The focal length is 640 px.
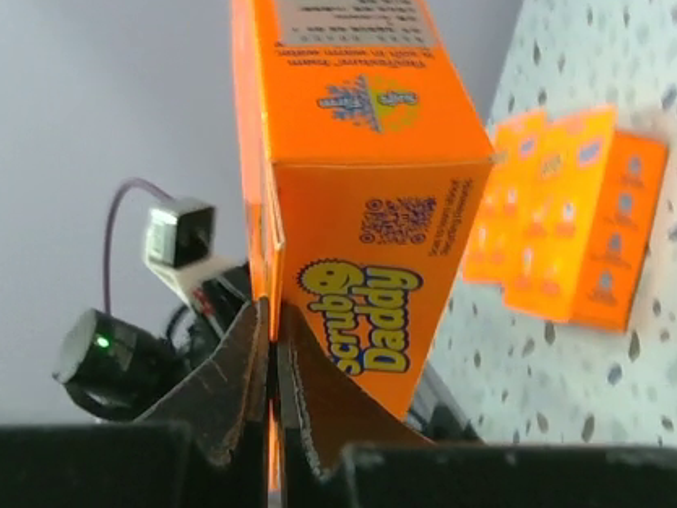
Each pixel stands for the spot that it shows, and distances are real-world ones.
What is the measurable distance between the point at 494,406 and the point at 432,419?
5.01 inches

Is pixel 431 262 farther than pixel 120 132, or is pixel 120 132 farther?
pixel 120 132

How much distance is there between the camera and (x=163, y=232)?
0.418 m

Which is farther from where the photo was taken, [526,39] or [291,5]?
[526,39]

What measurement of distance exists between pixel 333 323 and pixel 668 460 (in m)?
0.111

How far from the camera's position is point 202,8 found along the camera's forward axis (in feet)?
2.552

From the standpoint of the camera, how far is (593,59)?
57.8 centimetres

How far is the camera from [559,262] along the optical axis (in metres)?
0.469

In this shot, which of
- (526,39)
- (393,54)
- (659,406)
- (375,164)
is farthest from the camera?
(526,39)

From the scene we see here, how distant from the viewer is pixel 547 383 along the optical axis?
1.752 feet

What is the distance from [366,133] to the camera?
0.118 m

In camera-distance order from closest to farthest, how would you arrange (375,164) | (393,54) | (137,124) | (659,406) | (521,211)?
(375,164) → (393,54) → (659,406) → (521,211) → (137,124)

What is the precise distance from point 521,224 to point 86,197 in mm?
558

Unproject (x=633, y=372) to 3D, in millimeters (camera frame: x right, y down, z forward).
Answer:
(192, 77, 436)

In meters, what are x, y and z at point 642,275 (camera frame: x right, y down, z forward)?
(0.204, 0.014, 0.450)

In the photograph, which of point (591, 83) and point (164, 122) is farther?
point (164, 122)

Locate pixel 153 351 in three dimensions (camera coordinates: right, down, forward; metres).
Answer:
(-0.131, 0.069, 0.443)

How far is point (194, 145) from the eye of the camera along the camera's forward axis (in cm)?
81.4

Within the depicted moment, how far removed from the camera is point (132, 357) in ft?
1.409

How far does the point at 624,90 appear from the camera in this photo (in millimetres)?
522

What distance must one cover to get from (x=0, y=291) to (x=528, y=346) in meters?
0.683

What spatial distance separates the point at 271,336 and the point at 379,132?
1.85 inches

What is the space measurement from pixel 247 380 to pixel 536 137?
508 mm
